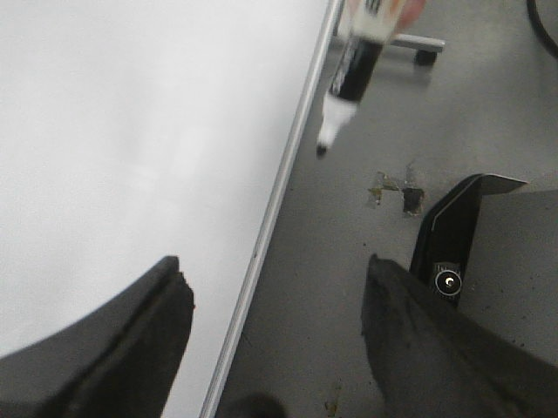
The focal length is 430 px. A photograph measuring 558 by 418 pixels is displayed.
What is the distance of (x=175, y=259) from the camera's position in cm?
11.6

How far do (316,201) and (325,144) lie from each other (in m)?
0.953

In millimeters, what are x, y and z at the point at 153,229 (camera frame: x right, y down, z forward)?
(-106, 33, 359)

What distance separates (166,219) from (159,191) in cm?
2.5

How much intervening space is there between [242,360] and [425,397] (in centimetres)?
105.0

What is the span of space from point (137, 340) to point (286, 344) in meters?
1.027

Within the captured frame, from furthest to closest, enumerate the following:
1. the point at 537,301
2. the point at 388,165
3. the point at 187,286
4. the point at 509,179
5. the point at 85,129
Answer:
1. the point at 388,165
2. the point at 509,179
3. the point at 537,301
4. the point at 85,129
5. the point at 187,286

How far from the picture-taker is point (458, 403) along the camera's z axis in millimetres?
71

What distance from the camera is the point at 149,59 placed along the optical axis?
1.126 ft

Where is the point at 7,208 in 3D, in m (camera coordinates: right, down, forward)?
(-0.183, 0.013, 0.291)

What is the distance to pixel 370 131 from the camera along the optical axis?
1.129m

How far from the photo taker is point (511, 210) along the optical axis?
0.733 meters

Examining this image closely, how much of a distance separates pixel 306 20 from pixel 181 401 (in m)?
0.402

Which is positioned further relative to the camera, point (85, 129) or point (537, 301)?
point (537, 301)

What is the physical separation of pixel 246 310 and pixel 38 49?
29.5 centimetres

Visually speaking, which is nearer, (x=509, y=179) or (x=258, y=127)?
(x=258, y=127)

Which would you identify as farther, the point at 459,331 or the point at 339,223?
the point at 339,223

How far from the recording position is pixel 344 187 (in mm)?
1106

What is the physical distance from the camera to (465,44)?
3.768 ft

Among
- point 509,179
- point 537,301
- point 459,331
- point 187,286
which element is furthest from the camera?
point 509,179

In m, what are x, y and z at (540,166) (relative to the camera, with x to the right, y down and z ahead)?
(0.635, -0.056, 1.048)

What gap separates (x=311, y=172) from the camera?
1.131m

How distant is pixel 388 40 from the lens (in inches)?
5.95
